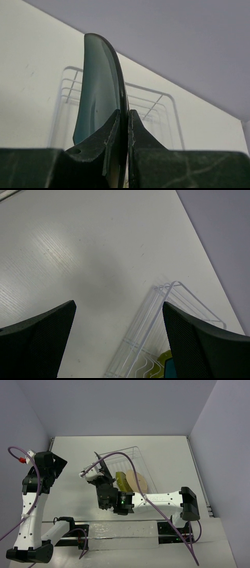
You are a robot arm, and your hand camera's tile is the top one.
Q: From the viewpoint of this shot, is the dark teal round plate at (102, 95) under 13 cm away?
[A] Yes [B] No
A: B
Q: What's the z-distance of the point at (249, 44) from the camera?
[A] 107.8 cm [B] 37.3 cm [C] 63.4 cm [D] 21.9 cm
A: C
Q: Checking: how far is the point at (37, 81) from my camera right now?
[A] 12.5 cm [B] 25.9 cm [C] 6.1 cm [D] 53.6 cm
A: D
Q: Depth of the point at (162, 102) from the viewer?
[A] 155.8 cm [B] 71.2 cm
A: B
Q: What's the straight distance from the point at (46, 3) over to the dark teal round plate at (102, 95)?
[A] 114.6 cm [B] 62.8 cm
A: B
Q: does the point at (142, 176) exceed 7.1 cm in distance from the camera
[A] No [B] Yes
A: A
